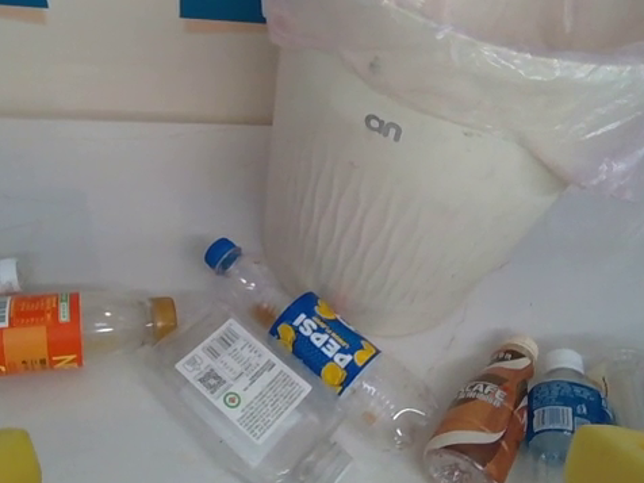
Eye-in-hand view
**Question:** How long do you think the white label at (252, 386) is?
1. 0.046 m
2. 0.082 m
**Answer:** 2

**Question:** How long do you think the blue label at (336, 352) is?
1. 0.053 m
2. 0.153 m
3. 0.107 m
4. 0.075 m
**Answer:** 4

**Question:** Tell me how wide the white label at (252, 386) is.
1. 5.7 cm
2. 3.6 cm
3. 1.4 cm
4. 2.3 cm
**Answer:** 1

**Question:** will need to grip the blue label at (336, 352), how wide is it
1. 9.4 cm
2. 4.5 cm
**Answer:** 2

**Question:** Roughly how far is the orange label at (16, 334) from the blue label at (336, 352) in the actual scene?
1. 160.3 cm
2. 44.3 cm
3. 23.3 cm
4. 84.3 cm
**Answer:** 3

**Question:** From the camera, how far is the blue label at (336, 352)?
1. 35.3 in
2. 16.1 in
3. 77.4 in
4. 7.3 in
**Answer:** 2

